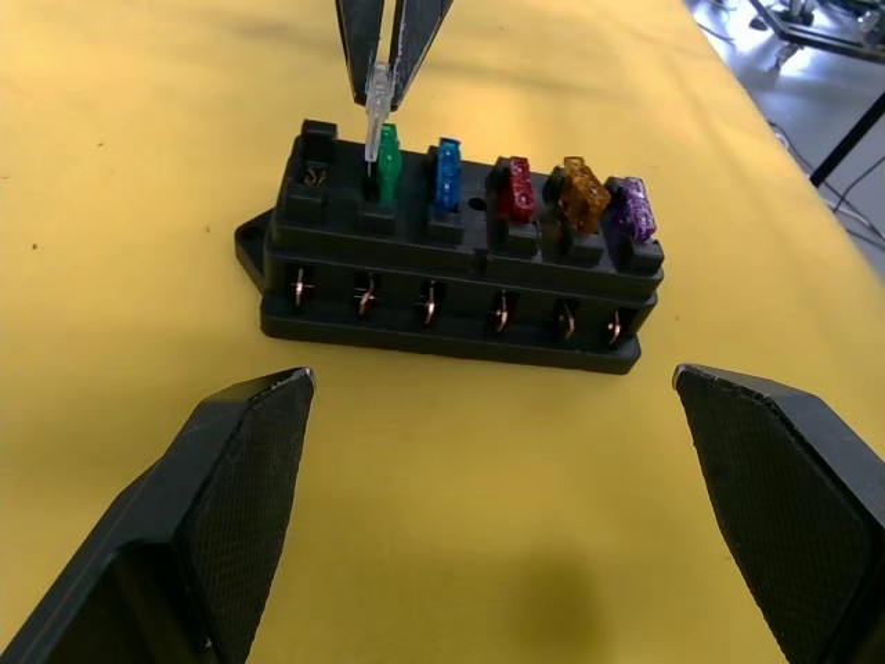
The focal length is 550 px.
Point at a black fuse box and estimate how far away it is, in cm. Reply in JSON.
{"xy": [354, 270], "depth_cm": 12.1}
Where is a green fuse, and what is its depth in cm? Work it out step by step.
Pixel: (389, 152)
Endpoints: (389, 123), (389, 204)
Span in pixels = 204 - 123 = 81 px
Real span ≈ 1.9 cm
Distance from the camera = focal length * real span / span in pixels = 550 * 1.9 / 81 = 12.9 cm
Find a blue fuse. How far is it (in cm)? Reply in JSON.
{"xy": [447, 194], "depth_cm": 12.0}
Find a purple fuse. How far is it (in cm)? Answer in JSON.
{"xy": [634, 215], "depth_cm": 12.9}
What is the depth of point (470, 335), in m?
0.13
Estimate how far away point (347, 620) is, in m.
0.09
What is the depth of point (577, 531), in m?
0.11
